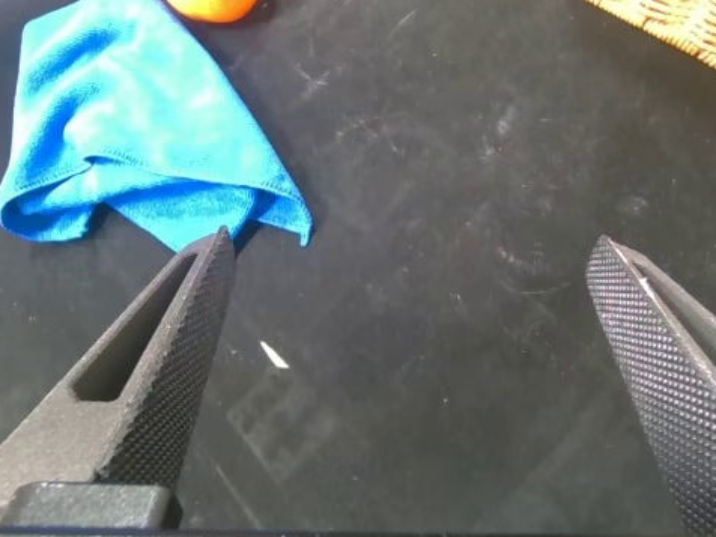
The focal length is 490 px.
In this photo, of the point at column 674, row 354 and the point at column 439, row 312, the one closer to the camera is the point at column 674, row 354.
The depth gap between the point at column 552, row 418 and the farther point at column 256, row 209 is 6.5 cm.
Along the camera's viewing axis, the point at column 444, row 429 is 23.8 cm out.
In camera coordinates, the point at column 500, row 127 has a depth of 26.7 cm.
